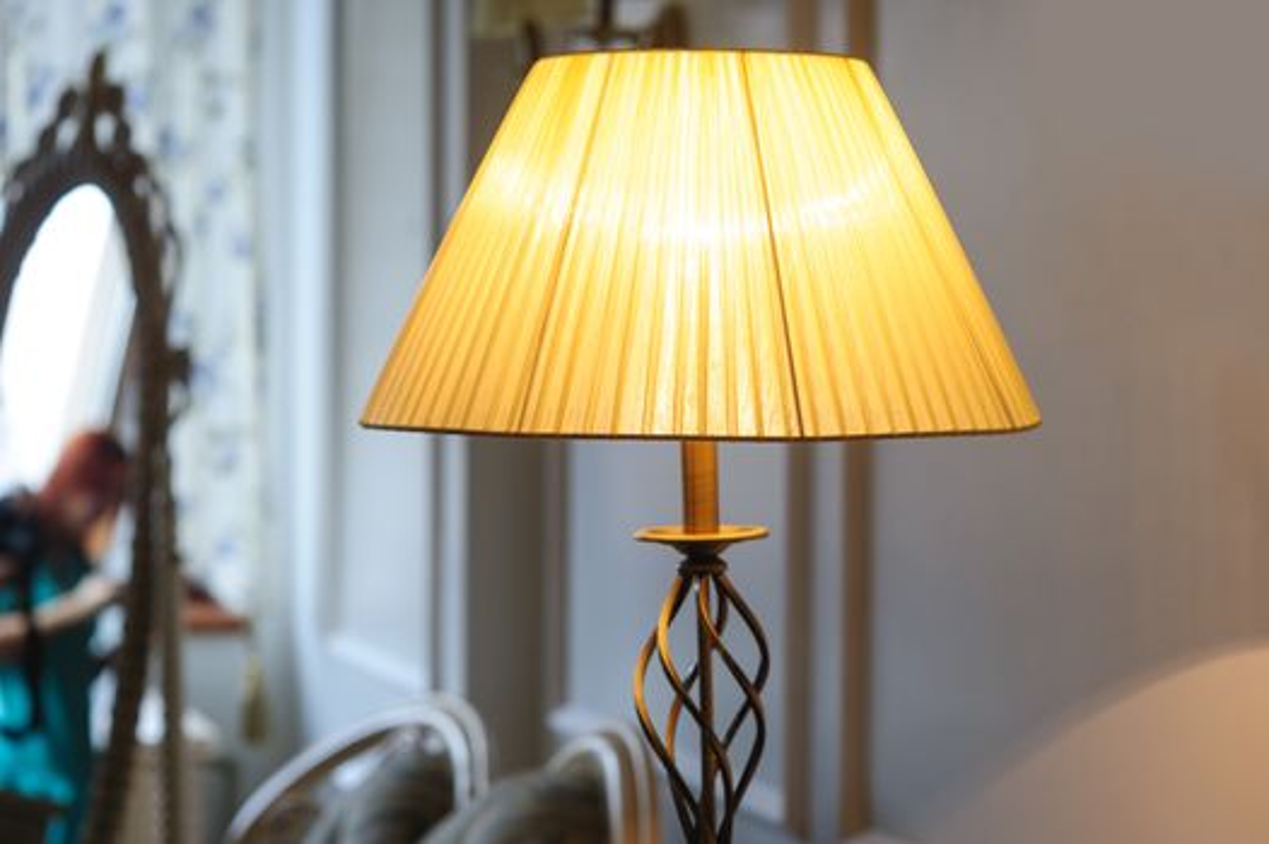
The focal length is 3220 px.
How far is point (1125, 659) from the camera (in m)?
2.294
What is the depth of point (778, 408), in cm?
180.6
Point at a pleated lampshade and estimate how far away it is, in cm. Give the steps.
Pixel: (700, 268)
Endpoints: (430, 268), (971, 268)
Size in pixels = 971 − 430 = 541 px
True size ≈ 31.2 cm
Distance = focal length × true size / size in pixels = 3220 × 31.2 / 541 = 185.7 cm
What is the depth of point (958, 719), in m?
2.504
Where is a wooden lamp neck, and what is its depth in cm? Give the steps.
Pixel: (700, 485)
Endpoints: (700, 440), (700, 531)
Size in pixels = 531 − 440 = 91 px
True size ≈ 5.8 cm
Distance = focal length × true size / size in pixels = 3220 × 5.8 / 91 = 205.2 cm
